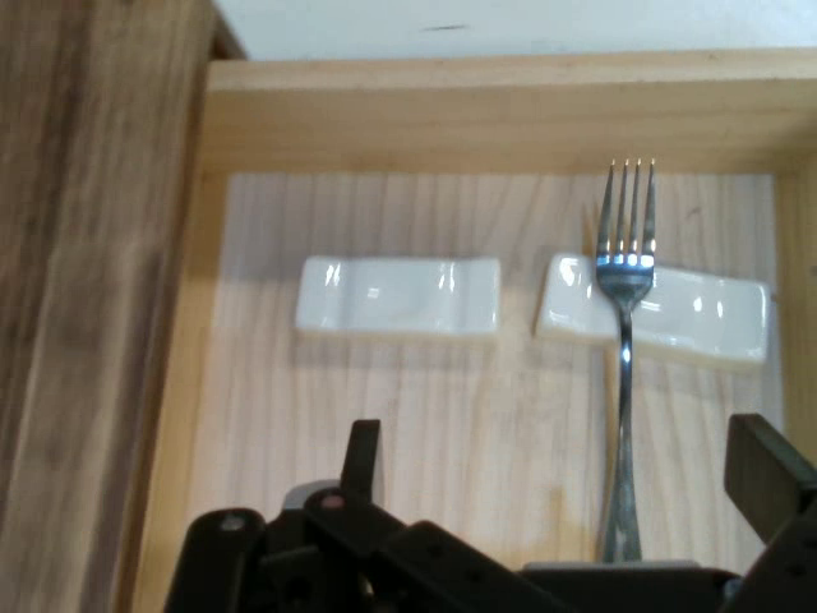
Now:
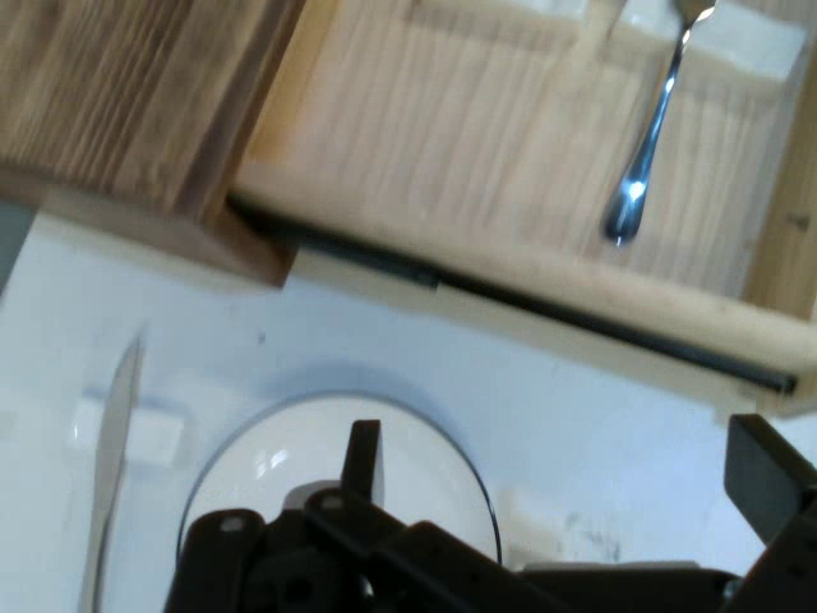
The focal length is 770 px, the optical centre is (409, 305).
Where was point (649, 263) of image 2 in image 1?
out of view
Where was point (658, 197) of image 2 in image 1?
[652, 526]
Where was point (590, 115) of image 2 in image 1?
[540, 438]
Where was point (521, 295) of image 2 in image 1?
out of view
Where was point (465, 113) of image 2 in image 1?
[390, 468]
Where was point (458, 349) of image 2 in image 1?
out of view
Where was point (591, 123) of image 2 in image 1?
[545, 448]
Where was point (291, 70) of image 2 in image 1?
[166, 462]
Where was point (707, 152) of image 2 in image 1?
[694, 455]
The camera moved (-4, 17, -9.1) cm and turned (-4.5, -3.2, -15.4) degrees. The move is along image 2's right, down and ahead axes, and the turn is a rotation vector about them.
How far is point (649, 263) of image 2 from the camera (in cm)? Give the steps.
Same point in image 1: out of view, so can't triangulate
Estimated depth ≈ 45.7 cm
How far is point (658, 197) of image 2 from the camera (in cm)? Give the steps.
Same point in image 1: (652, 526)
Lens distortion: small
Without the rotation = (652, 526) rotated by (4.5, 3.2, 15.4) degrees = (634, 527)
Disparity in y = 527 - 197 = 330 px
Pixels from centre = 527 - 305 = 222 px
Depth = (focal length * move down - pixels from centre * move ahead) / disparity = (770 * 17 - 222 * (-9.1)) / 330 = (13090 - (-2020.2)) / 330 = 15110.2 / 330 = 45.8 cm
